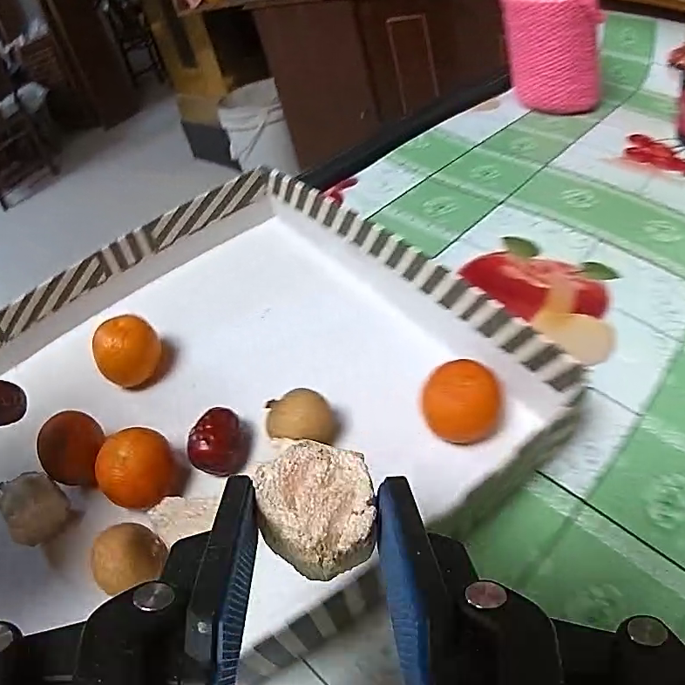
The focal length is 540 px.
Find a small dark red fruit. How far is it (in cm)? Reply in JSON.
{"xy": [217, 444], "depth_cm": 20.1}
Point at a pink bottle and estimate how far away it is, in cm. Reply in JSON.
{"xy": [552, 16], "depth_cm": 31.2}
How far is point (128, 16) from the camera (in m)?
3.515
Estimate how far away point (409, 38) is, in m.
1.230
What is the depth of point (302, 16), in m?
1.295
